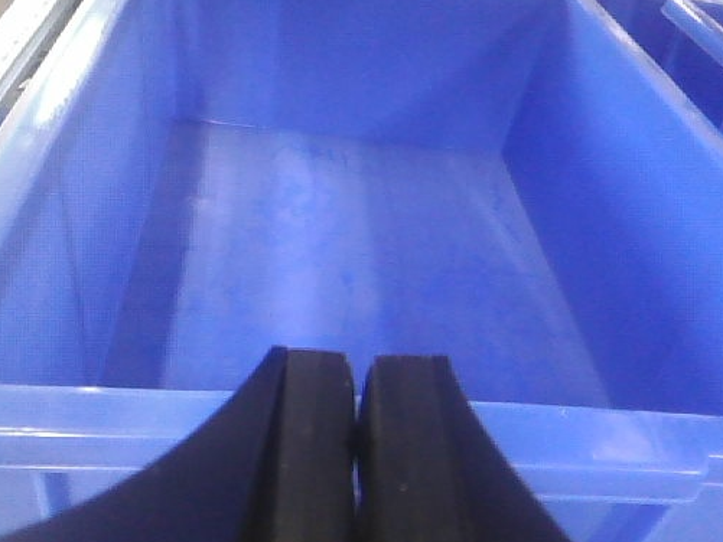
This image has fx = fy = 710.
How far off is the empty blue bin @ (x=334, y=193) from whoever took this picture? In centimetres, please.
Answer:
roughly 58.0 cm
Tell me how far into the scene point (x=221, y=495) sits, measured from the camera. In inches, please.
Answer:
roughly 3.0 in
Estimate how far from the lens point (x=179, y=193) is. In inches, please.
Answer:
roughly 21.4 in
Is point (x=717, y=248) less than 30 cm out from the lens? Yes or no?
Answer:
no
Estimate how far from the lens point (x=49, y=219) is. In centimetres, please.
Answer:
roughly 28.5 cm
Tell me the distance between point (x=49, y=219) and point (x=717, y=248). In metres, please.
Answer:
roughly 0.322 m
